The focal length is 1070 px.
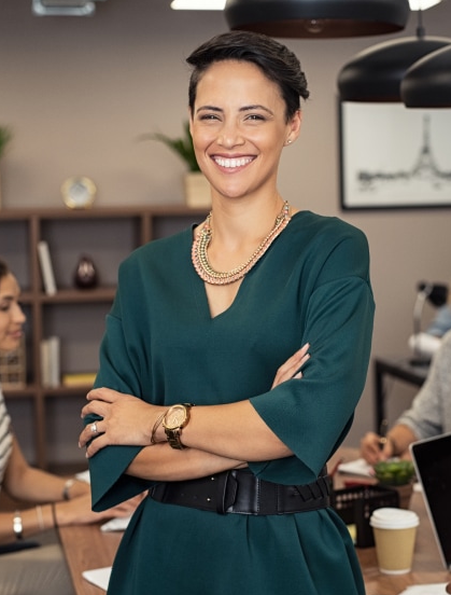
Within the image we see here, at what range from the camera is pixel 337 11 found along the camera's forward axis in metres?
2.17

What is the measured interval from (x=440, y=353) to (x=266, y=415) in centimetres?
240

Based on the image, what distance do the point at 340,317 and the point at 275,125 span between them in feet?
1.04

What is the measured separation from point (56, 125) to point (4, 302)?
121 inches

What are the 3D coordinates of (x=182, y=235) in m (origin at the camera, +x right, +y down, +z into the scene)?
(-0.07, -0.10, 1.76)

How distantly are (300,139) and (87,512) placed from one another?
4124mm

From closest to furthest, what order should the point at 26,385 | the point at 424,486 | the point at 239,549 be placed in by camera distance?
the point at 239,549, the point at 424,486, the point at 26,385

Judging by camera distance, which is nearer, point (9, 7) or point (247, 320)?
point (247, 320)

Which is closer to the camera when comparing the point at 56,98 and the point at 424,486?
the point at 424,486

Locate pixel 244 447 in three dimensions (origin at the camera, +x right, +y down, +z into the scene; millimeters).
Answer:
(27, 212, 1520)

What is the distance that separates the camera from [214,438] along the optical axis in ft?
5.06

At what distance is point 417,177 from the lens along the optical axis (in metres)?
6.79

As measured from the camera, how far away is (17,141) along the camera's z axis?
20.7ft

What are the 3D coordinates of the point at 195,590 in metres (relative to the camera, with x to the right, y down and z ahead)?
(-0.04, 0.43, 1.57)

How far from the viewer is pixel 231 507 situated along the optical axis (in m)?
1.55

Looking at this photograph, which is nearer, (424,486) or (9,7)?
(424,486)

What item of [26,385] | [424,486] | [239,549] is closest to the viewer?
[239,549]

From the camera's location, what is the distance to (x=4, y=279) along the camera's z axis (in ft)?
11.4

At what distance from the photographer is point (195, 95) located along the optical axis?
1.67 meters

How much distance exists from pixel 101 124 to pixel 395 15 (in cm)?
428

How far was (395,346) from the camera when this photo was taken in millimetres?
6829

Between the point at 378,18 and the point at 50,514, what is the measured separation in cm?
158

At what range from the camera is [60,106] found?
6.32 meters
